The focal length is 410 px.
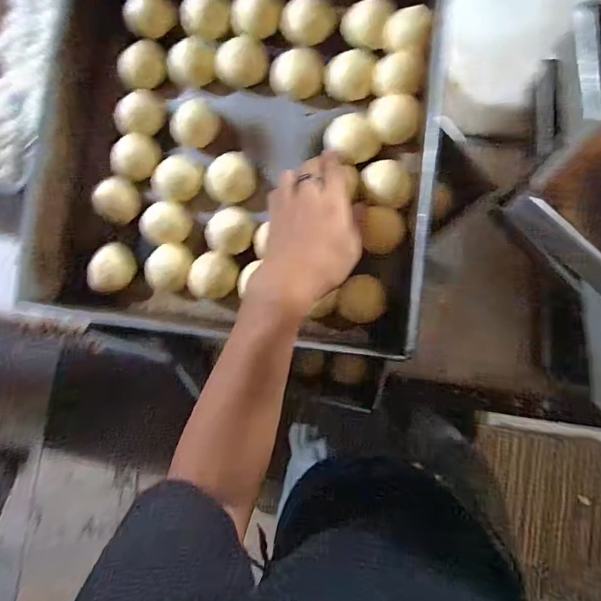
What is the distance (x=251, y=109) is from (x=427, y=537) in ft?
1.877

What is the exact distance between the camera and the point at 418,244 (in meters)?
0.382

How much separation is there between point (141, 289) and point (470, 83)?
0.562 m

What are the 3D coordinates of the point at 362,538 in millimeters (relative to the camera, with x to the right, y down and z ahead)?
(78, 293, 558)

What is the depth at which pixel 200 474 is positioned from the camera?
1.169ft

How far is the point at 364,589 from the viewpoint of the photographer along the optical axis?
0.534 meters

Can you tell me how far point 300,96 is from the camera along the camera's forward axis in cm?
44.7

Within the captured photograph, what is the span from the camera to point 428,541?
0.569 metres

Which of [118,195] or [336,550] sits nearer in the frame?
[118,195]

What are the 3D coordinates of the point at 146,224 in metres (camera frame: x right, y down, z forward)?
(-0.173, -0.089, 0.459)

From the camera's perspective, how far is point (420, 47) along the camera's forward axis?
1.312 feet

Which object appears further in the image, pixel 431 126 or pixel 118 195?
pixel 118 195

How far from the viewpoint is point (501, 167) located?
0.584 m

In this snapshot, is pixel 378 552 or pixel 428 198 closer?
pixel 428 198

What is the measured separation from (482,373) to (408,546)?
0.242 meters

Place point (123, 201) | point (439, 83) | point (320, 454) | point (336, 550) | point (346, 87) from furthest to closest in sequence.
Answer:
1. point (320, 454)
2. point (336, 550)
3. point (123, 201)
4. point (346, 87)
5. point (439, 83)

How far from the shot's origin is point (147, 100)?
0.460 metres

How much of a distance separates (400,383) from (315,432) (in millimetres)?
168

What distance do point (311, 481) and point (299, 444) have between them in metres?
0.086

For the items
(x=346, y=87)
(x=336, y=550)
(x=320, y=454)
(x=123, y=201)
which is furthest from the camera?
(x=320, y=454)

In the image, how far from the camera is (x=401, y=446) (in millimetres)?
603

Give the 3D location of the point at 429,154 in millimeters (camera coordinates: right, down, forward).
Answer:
(119, -138, 372)

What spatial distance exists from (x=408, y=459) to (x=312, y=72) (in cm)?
51.5
